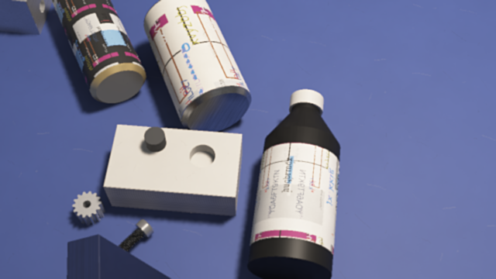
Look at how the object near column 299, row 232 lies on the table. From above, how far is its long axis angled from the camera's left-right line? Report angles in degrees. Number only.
82
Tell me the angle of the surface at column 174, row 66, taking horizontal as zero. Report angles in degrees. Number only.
45
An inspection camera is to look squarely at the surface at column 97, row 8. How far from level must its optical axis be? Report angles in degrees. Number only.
70
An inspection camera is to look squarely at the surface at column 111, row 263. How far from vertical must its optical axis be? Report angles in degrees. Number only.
71
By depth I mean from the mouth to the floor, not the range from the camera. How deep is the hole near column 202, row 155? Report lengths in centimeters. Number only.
1.1
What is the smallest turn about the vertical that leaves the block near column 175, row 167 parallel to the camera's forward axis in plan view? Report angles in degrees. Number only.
86
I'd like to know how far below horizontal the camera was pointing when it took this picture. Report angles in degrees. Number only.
60
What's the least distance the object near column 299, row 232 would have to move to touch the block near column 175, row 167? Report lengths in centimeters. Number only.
1.7
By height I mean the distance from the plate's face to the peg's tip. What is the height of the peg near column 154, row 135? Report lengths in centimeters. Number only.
1.3
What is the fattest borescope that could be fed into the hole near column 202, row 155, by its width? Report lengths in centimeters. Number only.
2.2
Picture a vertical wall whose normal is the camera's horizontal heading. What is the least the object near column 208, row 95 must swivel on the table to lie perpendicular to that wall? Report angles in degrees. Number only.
22
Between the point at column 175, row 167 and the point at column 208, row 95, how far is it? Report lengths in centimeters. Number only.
6.6
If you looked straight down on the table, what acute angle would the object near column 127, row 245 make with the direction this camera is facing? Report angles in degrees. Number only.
42
